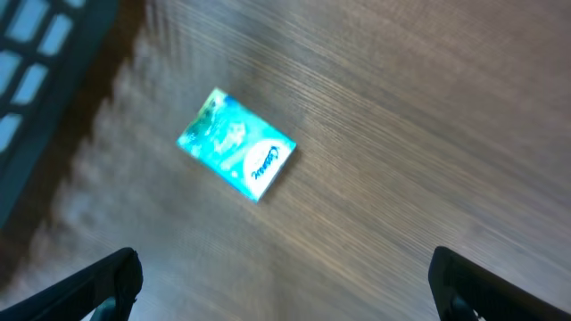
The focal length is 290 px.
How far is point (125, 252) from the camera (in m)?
0.088
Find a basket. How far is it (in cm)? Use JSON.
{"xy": [45, 53], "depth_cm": 18.7}
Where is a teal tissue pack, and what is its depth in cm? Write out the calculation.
Pixel: (236, 155)
Endpoints: (197, 117), (278, 175)
Span in the image = sqrt((278 - 197)^2 + (175 - 117)^2) = 100 px
Actual span: about 7.2 cm
Distance = focal length * actual span / span in the image = 290 * 7.2 / 100 = 20.9 cm
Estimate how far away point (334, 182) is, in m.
0.234
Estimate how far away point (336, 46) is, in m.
0.238
